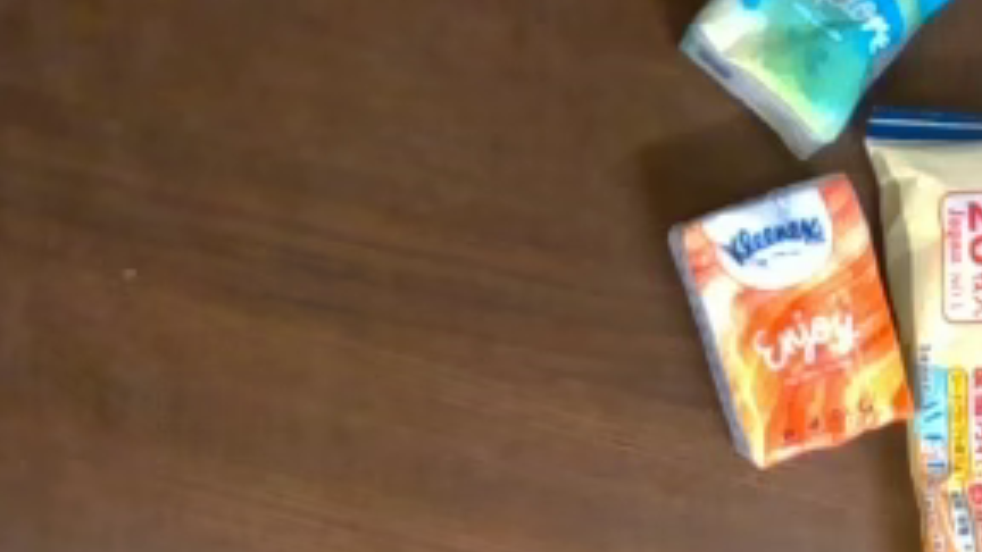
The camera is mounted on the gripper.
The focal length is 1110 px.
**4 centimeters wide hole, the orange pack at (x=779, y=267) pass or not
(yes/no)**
no

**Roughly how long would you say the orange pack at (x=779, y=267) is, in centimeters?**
7.5 centimeters

